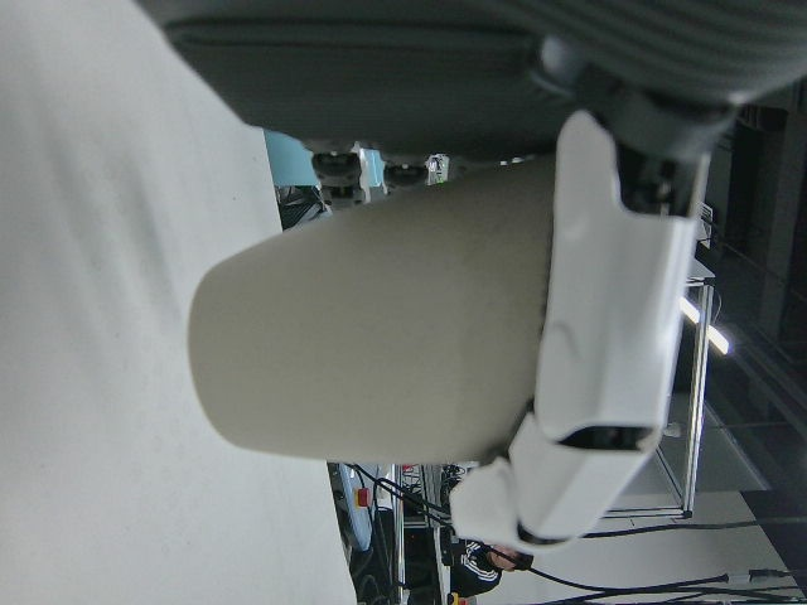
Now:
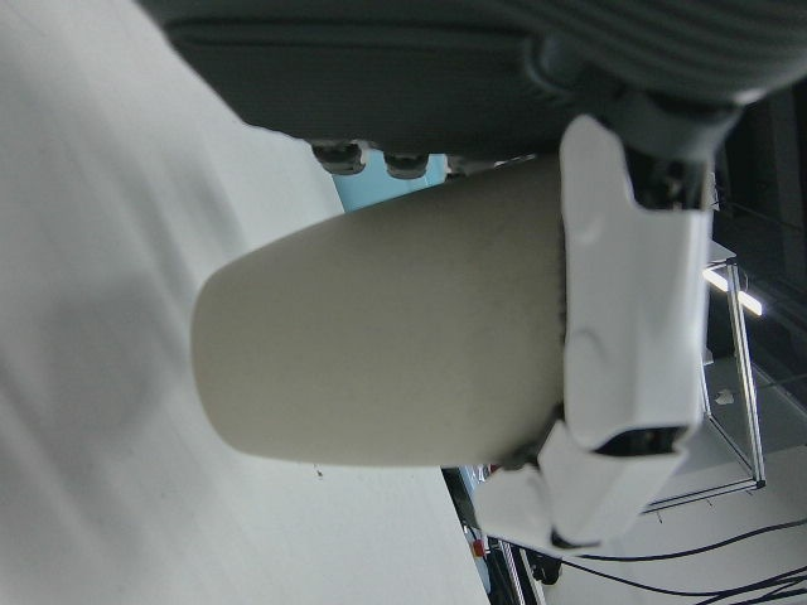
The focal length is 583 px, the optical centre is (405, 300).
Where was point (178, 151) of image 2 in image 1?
out of view
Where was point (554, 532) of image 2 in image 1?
on the gripper
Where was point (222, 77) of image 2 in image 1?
on the gripper
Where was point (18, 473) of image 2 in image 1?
out of view
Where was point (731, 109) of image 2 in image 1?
on the gripper
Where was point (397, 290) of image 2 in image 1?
moved
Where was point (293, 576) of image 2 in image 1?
out of view
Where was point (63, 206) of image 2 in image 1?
out of view
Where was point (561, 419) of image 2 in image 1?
on the gripper
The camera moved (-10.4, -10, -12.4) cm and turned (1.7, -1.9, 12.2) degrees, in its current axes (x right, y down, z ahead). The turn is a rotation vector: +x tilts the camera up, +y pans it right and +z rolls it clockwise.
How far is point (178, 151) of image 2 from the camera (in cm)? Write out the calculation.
Same point in image 1: out of view, so can't triangulate
Estimated depth: about 25.9 cm
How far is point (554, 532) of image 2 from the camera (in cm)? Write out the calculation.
Same point in image 1: it moves with the camera, so can't triangulate
Estimated depth: about 10.0 cm
